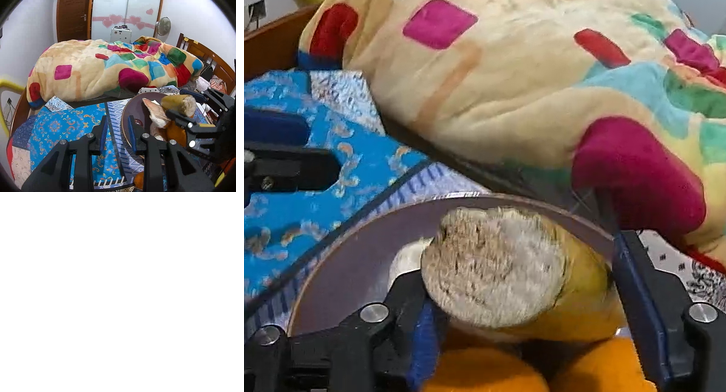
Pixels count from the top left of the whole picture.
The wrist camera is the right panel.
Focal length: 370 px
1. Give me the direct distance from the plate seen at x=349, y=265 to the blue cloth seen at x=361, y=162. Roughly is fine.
9 cm
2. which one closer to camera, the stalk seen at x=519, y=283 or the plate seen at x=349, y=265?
the stalk
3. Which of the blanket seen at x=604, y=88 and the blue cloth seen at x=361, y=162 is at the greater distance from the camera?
the blanket
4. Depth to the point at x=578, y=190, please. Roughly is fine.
38 cm
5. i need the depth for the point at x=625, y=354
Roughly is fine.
13 cm
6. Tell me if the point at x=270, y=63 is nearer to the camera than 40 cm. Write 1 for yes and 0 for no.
0
